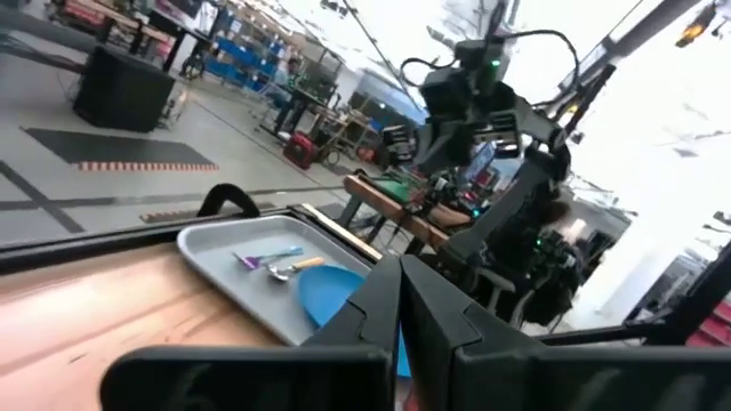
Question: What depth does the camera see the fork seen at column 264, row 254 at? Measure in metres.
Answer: 0.61

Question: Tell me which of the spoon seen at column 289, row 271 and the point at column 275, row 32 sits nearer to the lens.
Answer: spoon seen at column 289, row 271

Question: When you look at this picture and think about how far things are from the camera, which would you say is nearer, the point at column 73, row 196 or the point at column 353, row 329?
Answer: point at column 353, row 329

